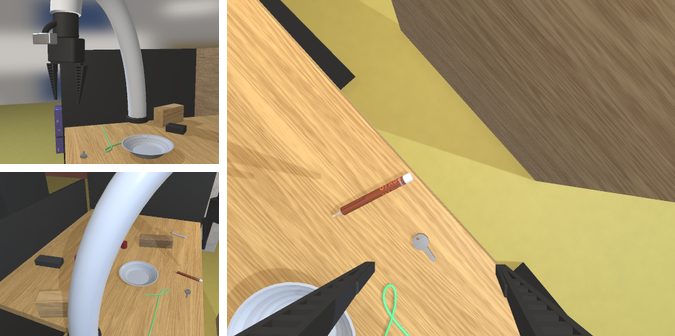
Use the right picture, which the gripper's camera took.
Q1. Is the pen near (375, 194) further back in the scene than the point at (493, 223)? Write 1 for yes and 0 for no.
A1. 0

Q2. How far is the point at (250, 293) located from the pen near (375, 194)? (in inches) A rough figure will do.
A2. 7

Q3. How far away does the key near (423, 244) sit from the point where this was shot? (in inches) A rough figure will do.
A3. 11

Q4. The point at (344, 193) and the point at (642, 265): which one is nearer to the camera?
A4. point at (344, 193)

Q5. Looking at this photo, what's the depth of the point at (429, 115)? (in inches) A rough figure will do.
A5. 41

